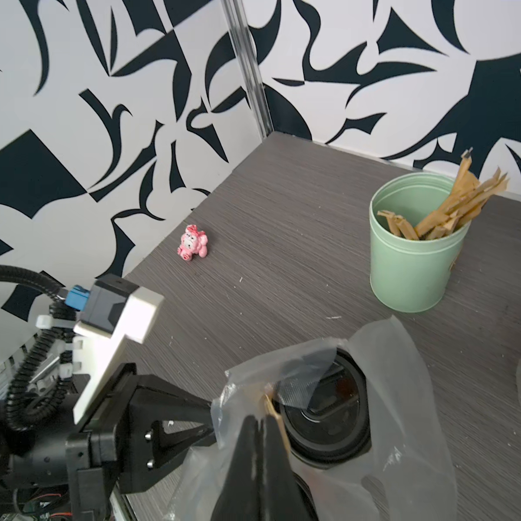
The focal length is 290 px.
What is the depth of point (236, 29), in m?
0.655
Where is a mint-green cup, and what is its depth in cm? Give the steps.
Location: (410, 265)
Edges: (418, 172), (420, 311)
Span in the image = sqrt((420 - 418)**2 + (311 - 172)**2) = 139 px
Real span ~ 17.5 cm
Distance = focal length * real span / span in the image = 290 * 17.5 / 139 = 36.5 cm
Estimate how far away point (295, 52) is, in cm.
62.1
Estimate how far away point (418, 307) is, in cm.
41.0
